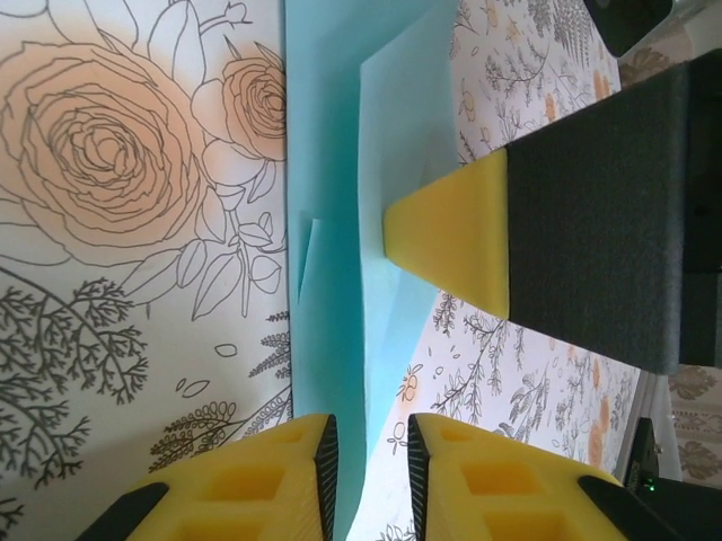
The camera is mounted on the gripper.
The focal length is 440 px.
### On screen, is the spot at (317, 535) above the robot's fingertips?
No.

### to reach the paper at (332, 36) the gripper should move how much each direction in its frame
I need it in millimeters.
12 millimeters left, 78 millimeters up and 80 millimeters forward to get there.

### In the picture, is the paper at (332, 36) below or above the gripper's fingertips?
The paper at (332, 36) appears above the gripper's fingertips in the picture.

